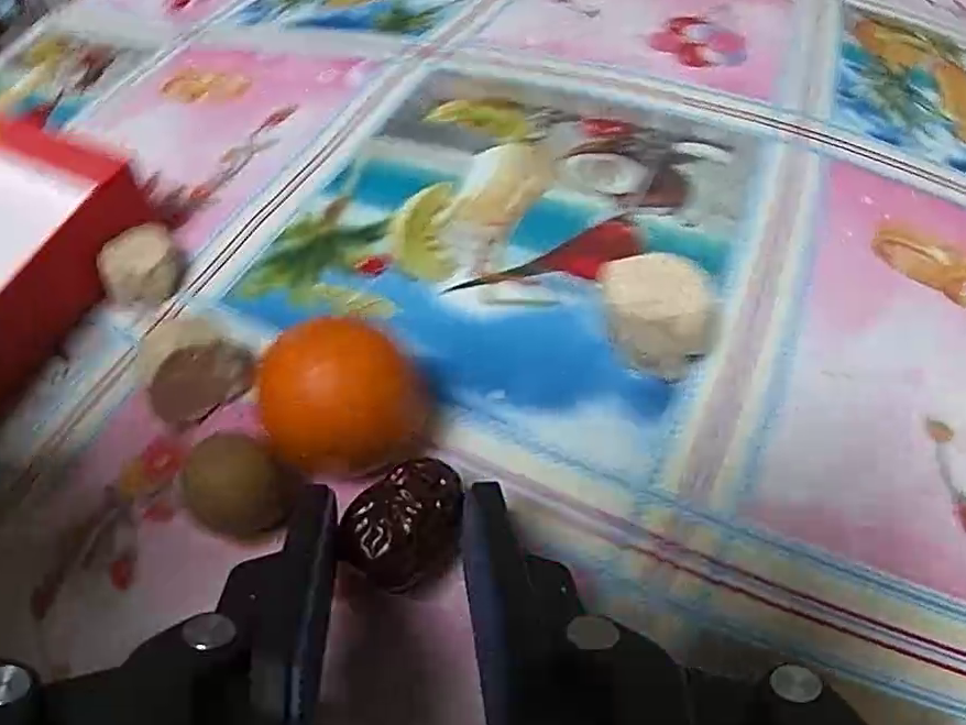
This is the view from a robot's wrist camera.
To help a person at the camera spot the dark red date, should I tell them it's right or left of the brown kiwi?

right

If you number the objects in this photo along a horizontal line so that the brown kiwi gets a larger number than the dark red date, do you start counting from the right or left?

right

